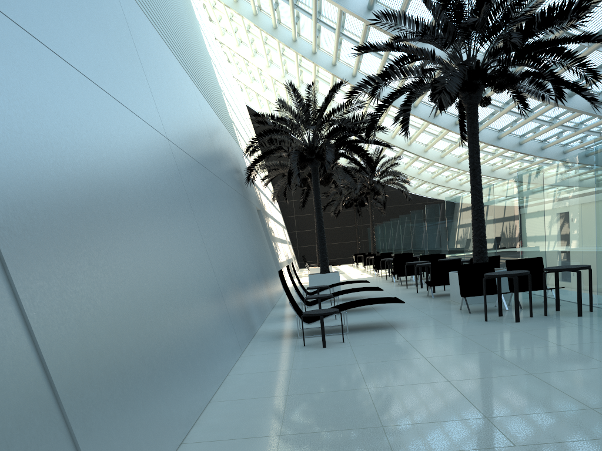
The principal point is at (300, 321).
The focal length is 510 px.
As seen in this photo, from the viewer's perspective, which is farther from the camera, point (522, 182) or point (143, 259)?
point (522, 182)

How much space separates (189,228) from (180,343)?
7.99 ft

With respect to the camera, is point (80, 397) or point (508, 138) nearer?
point (80, 397)

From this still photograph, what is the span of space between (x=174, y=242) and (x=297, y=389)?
2202mm

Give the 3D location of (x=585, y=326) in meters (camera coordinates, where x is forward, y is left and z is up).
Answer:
(7.25, -4.03, -0.08)

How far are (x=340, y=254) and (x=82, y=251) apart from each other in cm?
3832

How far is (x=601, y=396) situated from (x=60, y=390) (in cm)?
412

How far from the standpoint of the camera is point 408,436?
3.83 metres

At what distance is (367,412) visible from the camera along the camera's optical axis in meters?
4.46

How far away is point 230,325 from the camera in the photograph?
7.48 m

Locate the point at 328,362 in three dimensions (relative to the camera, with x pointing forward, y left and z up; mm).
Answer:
(6551, -349, -535)

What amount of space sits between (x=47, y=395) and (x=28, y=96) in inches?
83.3

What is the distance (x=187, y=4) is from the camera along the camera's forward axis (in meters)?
17.4

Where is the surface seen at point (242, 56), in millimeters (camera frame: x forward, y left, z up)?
(27301, 3116, 14115)

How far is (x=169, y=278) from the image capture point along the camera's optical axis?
5238 mm

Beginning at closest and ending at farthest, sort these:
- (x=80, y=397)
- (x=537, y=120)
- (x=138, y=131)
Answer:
(x=80, y=397) → (x=138, y=131) → (x=537, y=120)

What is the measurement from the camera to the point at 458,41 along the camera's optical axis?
9.79 meters

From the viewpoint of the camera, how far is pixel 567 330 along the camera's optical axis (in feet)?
23.1

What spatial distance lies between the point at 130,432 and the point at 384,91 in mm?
21558

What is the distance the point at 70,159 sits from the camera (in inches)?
148

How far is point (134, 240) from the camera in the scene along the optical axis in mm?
4583

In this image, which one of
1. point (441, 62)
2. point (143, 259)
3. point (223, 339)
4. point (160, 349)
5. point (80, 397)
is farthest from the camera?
point (441, 62)

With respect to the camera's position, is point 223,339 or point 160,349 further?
point 223,339
